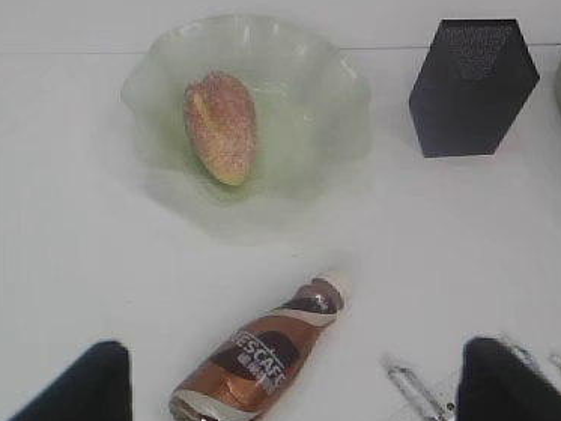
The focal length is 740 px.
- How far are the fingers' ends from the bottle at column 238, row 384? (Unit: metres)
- My estimate: 0.395 m.
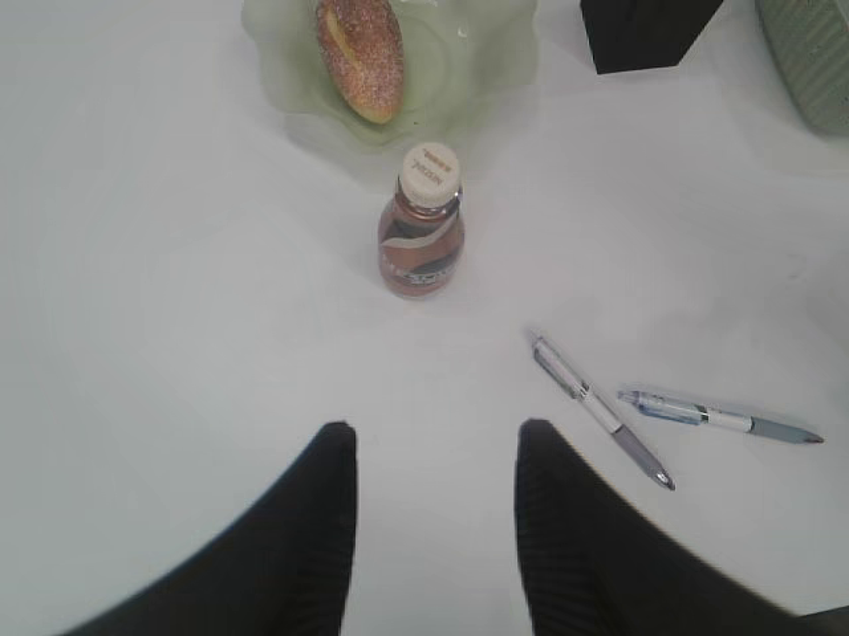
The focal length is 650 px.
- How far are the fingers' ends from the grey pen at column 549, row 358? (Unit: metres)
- My estimate: 0.364 m.
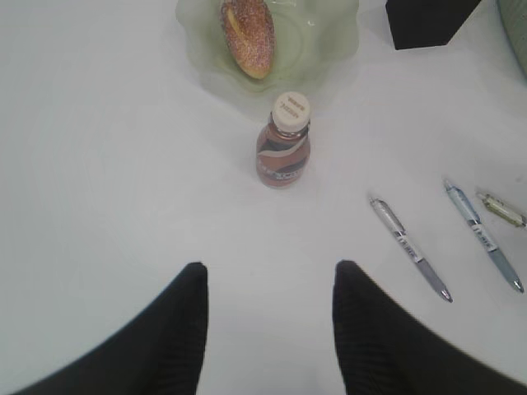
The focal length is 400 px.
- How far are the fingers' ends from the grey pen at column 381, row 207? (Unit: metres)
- My estimate: 0.380 m.
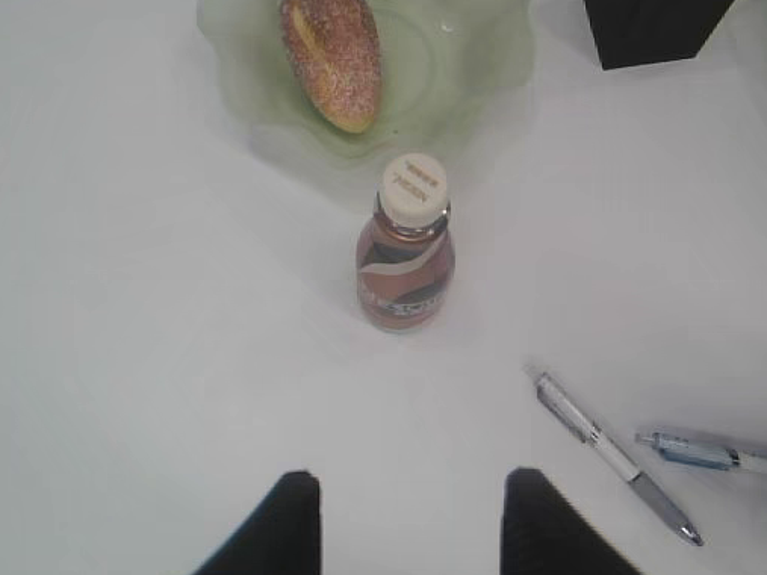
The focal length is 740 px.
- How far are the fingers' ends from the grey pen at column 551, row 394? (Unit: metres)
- My estimate: 0.365 m.
